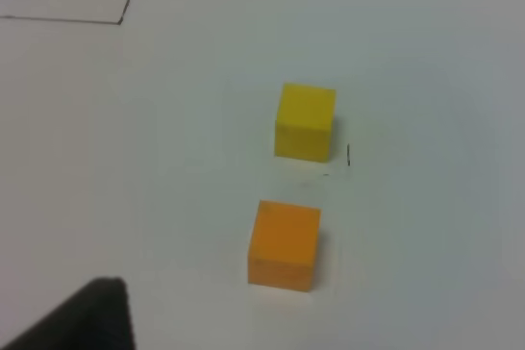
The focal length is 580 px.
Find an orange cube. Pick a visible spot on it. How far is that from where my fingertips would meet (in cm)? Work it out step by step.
Where the fingertips would meet: pixel (321, 297), depth ≈ 12.0 cm
Orange cube: pixel (284, 243), depth ≈ 36.3 cm
Ahead = object depth − fingertip depth = 36.3 − 12.0 = 24.3 cm
Right of the fingertips ≈ -1.8 cm
Down from the fingertips ≈ 2.7 cm
Total distance = √(ahead² + right² + down²) = √(24.3² + (-1.8)² + 2.7²) = 24.5 cm
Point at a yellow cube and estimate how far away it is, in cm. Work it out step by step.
Location: (305, 121)
Edge pixels: (299, 158), (309, 87)
Span in pixels = √((309 − 299)² + (158 − 87)²) = 72 px
True span ≈ 5.5 cm
Depth = focal length × true span ÷ span in pixels = 580 × 5.5 ÷ 72 = 44.3 cm
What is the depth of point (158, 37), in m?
0.526
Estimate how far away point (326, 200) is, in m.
0.433
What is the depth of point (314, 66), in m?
0.518
